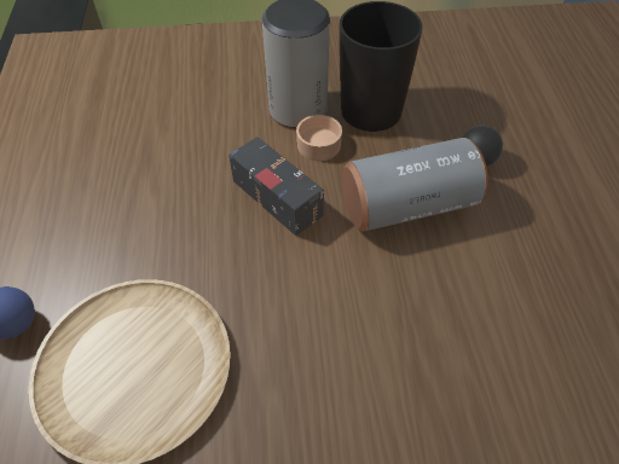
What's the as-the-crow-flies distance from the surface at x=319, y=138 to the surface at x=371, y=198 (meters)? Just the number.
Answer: 0.14
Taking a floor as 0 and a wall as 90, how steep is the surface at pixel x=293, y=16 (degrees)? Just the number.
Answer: 0
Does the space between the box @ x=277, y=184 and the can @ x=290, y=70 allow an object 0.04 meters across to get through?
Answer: Yes.
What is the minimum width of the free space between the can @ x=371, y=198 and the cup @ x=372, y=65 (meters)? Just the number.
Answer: 0.07
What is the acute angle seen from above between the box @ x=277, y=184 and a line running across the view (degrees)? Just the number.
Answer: 47
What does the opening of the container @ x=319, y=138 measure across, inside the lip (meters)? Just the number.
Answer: 0.04
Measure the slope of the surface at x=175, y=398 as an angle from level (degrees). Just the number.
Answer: 0
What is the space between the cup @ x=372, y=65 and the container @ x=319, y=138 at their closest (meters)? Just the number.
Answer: 0.02
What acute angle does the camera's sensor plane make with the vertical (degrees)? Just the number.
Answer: 53
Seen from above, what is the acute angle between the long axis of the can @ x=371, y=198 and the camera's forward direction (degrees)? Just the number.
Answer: 74
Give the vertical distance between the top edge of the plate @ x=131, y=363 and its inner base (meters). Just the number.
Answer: 0.01
